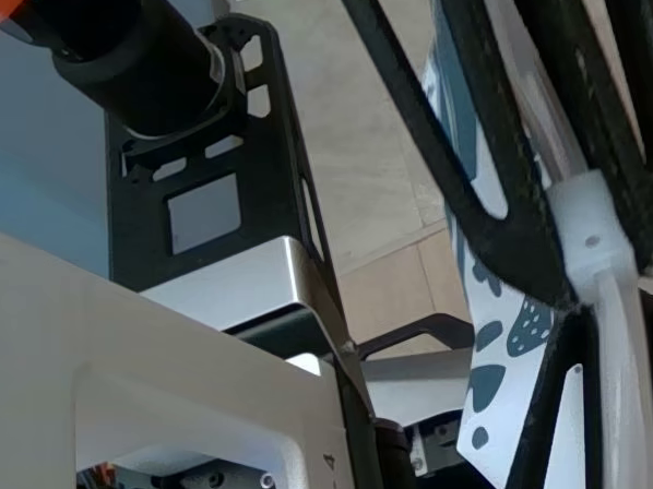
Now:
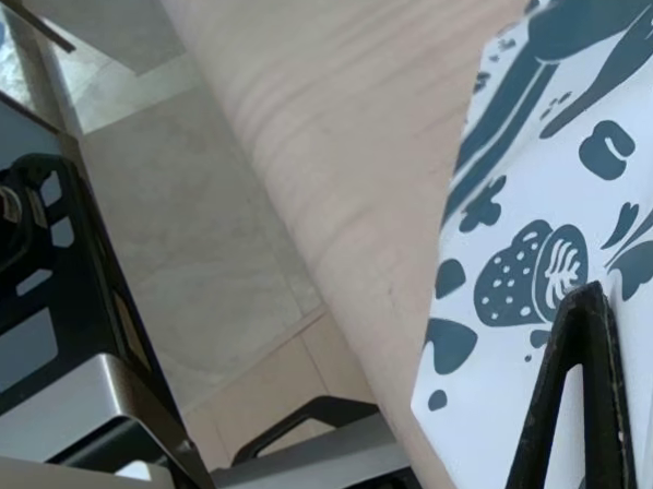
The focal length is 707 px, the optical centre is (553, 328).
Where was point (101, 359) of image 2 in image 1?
[284, 241]
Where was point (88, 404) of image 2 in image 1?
[267, 284]
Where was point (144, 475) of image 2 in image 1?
[315, 369]
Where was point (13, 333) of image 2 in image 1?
[194, 194]
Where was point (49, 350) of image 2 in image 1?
[232, 221]
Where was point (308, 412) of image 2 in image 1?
[424, 326]
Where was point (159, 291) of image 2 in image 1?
hidden
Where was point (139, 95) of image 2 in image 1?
out of view
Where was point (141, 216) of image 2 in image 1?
hidden
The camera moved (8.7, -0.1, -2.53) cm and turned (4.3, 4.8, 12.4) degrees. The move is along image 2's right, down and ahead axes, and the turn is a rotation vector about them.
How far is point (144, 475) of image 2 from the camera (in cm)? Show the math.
In image 1: (315, 369)
Lens distortion: small
With the camera's turn undone = (315, 369) rotated by (-4.3, -4.8, -12.4) degrees = (266, 483)
Parallax in x = 266 - 144 = 122 px
Pixels from centre = 266 - 553 = -287 px
Depth = (focal length * move right - pixels from centre * move ahead) / parallax = (707 * 8.7 - (-287) * (-2.53)) / 122 = (6150.9 - 726.11) / 122 = 5424.79 / 122 = 44.5 cm
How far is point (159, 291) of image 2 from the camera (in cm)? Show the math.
In image 1: hidden, so can't triangulate
Depth: about 137.0 cm
